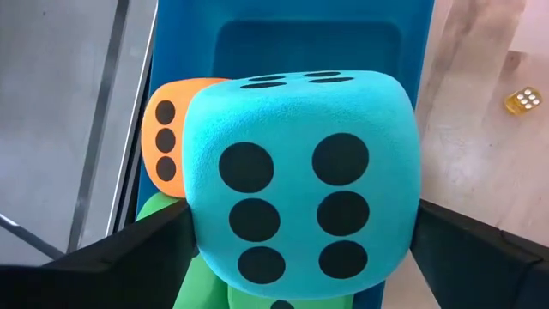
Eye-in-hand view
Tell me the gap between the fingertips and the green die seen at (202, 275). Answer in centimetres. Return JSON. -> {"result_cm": 11}
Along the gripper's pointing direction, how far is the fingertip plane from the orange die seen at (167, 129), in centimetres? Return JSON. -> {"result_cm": 8}
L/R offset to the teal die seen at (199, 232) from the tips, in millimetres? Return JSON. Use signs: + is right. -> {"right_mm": -37}
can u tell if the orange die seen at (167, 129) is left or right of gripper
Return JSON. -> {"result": "left"}
